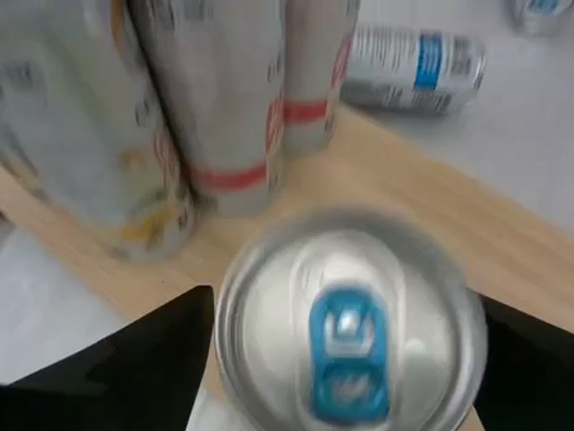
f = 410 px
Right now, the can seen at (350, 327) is 3.7 cm from the gripper tips.
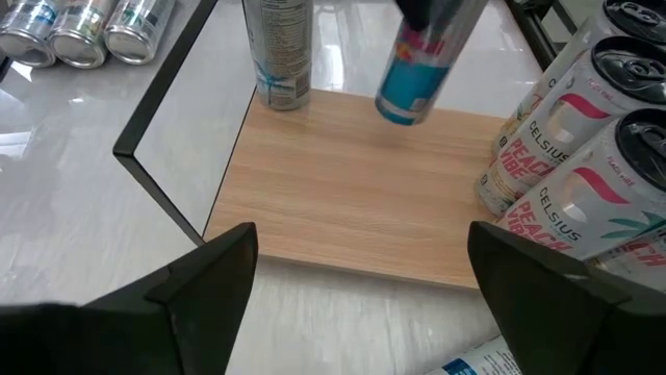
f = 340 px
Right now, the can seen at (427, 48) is 20.0 cm from the gripper tips.
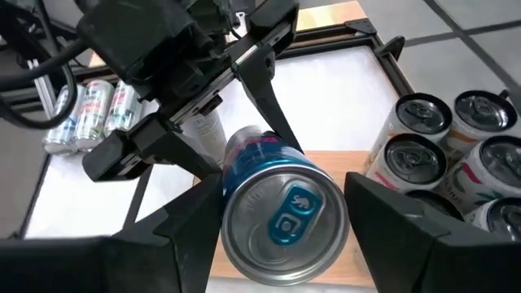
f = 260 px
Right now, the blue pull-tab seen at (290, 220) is 1.4 cm from the gripper tips.
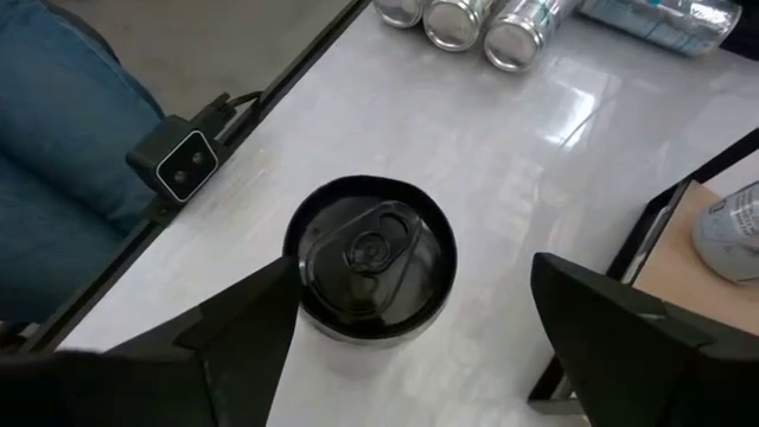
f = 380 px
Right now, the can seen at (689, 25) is 43.6 cm from the gripper tips.
